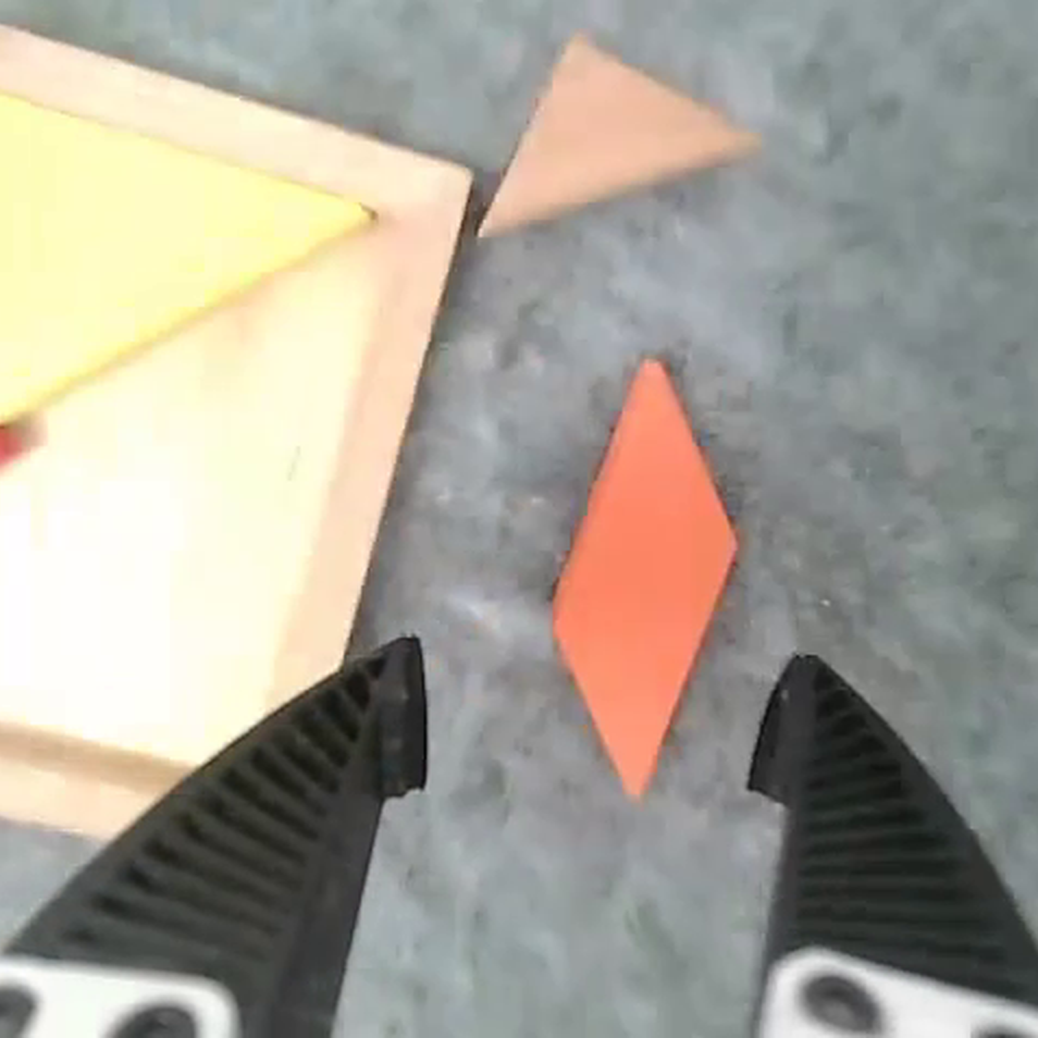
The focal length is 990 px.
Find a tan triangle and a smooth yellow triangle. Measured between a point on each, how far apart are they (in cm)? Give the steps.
Tan triangle: at (610, 133), depth: about 15.8 cm
Smooth yellow triangle: at (51, 238), depth: about 15.9 cm
Difference across the image: about 9.1 cm
Depth difference = 15.9 - 15.8 = 0.1 cm
Straight-line distance = sqrt(difference across the image^2 + depth difference^2) = sqrt(9.1^2 + 0.1^2) = 9.1 cm
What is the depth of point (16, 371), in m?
0.161
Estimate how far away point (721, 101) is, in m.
0.167
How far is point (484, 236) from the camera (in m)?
0.167
